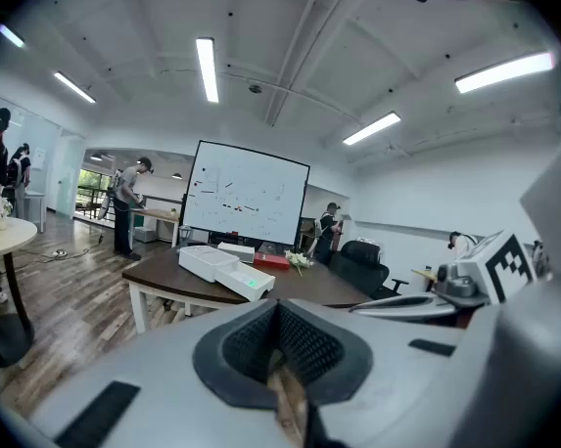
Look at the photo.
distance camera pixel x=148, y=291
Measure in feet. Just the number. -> 1.4
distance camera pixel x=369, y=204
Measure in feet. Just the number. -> 11.5
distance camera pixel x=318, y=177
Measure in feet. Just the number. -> 11.9
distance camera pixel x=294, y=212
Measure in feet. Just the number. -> 4.9
